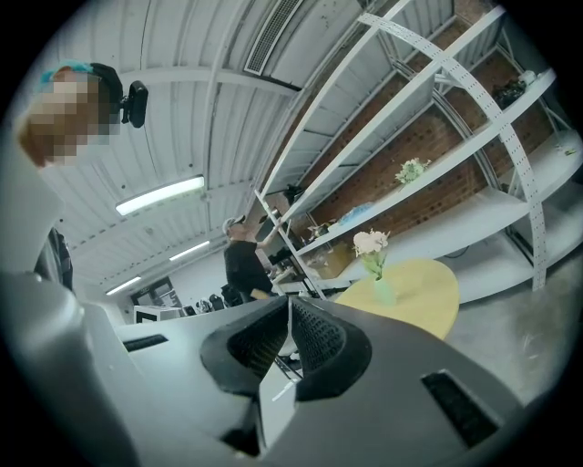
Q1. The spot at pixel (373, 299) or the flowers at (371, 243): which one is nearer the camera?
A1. the flowers at (371, 243)

